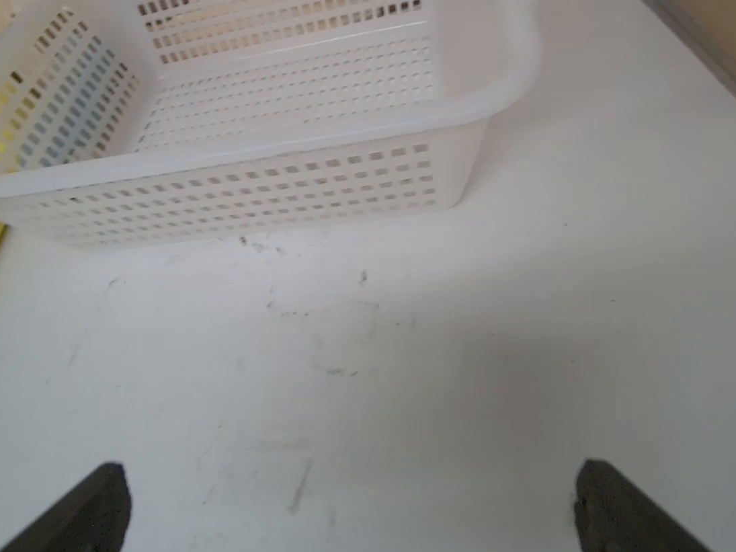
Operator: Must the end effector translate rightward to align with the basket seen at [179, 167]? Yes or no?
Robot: no
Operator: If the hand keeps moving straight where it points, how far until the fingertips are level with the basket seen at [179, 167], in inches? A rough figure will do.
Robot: 6in in the pointing direction.
